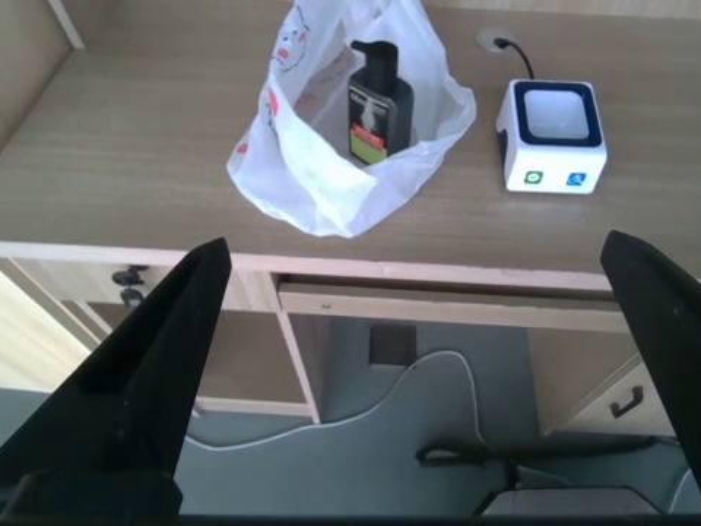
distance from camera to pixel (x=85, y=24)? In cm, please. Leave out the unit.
65.5

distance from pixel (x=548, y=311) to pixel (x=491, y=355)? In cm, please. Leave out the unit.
62.9

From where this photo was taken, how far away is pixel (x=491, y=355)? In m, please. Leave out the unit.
1.132

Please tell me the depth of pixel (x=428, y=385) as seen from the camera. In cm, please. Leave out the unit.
109.5

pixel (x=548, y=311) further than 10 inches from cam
yes

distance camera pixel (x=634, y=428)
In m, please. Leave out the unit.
0.882

